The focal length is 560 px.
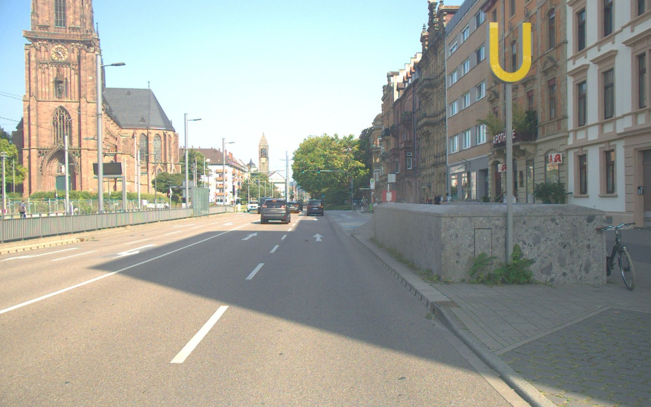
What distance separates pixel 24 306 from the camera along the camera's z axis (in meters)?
8.27

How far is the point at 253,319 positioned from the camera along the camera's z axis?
7410 millimetres

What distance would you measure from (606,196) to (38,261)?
2333cm

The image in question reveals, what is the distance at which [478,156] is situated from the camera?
45.2 m

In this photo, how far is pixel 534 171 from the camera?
3385 cm

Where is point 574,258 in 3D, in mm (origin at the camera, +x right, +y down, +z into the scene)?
(4543, 951, 10129)

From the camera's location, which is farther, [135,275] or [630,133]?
[630,133]

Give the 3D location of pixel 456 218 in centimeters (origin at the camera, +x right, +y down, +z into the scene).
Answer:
(237, 26, 1008)

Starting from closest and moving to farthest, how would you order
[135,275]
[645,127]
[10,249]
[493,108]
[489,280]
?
[489,280], [135,275], [10,249], [645,127], [493,108]

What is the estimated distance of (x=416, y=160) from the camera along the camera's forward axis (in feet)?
236

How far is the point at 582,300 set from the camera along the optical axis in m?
8.40

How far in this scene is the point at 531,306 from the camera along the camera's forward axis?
7836mm

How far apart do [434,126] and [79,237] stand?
141 ft

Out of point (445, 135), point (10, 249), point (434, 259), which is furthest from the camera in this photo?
point (445, 135)

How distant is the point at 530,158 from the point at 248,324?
101ft

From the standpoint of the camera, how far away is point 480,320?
6.89 m

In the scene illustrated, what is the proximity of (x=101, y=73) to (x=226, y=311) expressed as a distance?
2530 cm

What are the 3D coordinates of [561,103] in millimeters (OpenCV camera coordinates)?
(12681, -5134, 29906)

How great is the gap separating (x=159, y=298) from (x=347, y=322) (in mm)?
3303

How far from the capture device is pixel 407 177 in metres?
73.7

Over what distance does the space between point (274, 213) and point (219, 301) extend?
27467 millimetres

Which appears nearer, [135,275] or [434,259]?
[434,259]
